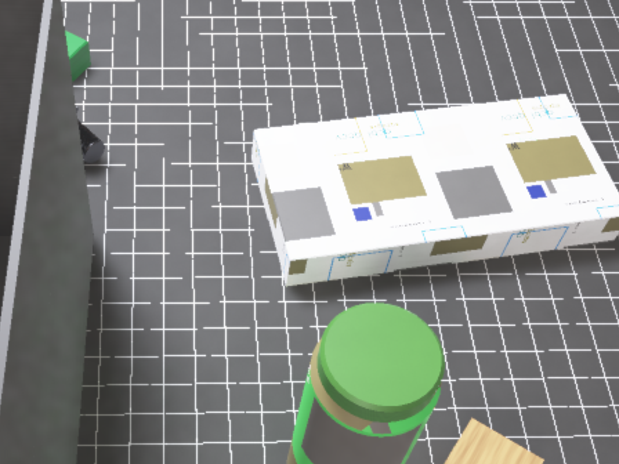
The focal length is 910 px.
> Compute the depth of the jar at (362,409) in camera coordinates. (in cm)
41.3 cm
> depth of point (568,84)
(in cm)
77.0 cm
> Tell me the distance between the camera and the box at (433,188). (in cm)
64.4 cm
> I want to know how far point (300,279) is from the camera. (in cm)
61.6 cm
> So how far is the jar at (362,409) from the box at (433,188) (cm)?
26.4 cm
